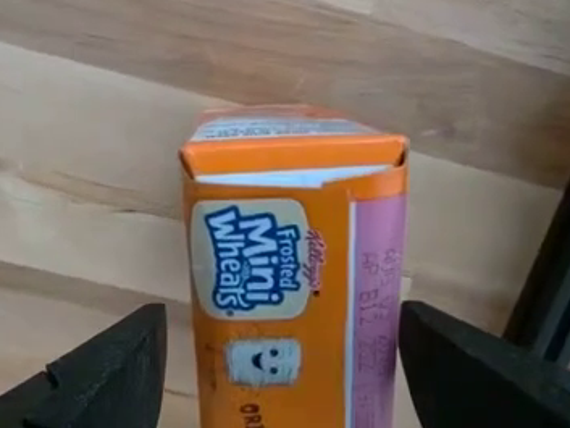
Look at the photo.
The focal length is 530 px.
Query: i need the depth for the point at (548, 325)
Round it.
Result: Estimated at 23 centimetres.
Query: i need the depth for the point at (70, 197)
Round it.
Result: Estimated at 21 centimetres.
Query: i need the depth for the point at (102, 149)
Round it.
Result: Estimated at 21 centimetres.
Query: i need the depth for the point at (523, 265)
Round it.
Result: Estimated at 24 centimetres.
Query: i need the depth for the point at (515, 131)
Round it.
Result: Estimated at 22 centimetres.
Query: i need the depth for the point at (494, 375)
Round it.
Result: Estimated at 7 centimetres.
